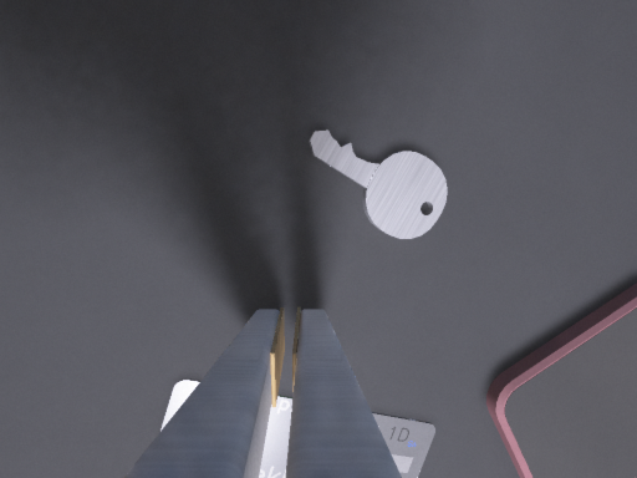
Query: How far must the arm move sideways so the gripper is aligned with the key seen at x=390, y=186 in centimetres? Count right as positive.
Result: 2.8
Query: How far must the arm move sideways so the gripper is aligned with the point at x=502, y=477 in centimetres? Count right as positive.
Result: 7.5
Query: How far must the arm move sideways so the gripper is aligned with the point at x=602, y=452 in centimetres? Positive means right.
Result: 11.0
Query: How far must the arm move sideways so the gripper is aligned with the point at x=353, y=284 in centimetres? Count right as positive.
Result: 1.8
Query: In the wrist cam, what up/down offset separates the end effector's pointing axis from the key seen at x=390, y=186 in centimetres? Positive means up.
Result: 4.0
